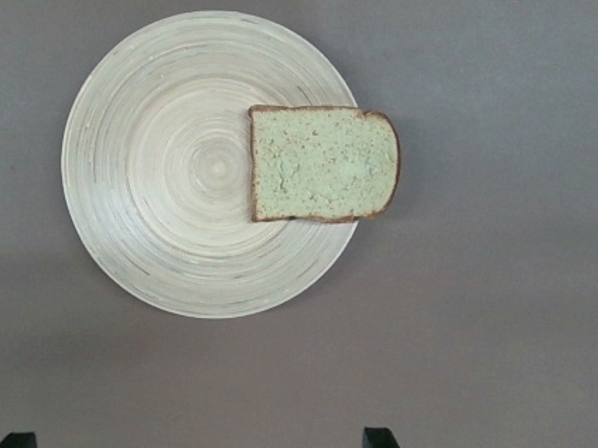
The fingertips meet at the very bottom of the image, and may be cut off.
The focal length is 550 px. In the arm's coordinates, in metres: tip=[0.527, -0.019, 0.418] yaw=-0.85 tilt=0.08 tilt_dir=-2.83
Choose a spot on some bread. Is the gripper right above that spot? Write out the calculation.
Bread: at (325, 163)
Where the gripper would land: (241, 227)
Offset right in the picture ≈ 0.083 m
Offset up in the picture ≈ 0.067 m
Picture right, in the arm's axes = (cos(yaw), sin(yaw)) = (cos(-0.85), sin(-0.85)) = (0.660, -0.751)
Picture up, in the arm's axes = (-sin(yaw), cos(yaw)) = (0.751, 0.660)
Move = offset right * picture right + offset up * picture up = 0.083 * (0.660, -0.751) + 0.067 * (0.751, 0.660) = (0.105, -0.018) m
New position = tip + move = (0.527, -0.019) + (0.105, -0.018) = (0.632, -0.037) m
Distance to move = sqrt(0.105^2 + (-0.018)^2) = 0.107 m
Lined up (within 0.02 m)? 0.107 >= 0.02, so no
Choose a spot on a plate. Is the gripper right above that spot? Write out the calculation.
Plate: at (156, 136)
Where the gripper would land: (241, 227)
Offset right in the picture ≈ -0.085 m
Offset up in the picture ≈ 0.096 m
Picture right, in the arm's axes = (cos(yaw), sin(yaw)) = (cos(-0.85), sin(-0.85)) = (0.660, -0.751)
Picture up, in the arm's axes = (-sin(yaw), cos(yaw)) = (0.751, 0.660)
Move = offset right * picture right + offset up * picture up = -0.085 * (0.660, -0.751) + 0.096 * (0.751, 0.660) = (0.016, 0.127) m
New position = tip + move = (0.527, -0.019) + (0.016, 0.127) = (0.543, 0.108) m
Distance to move = sqrt(0.016^2 + 0.127^2) = 0.128 m
Lined up (within 0.02 m)? 0.128 >= 0.02, so no
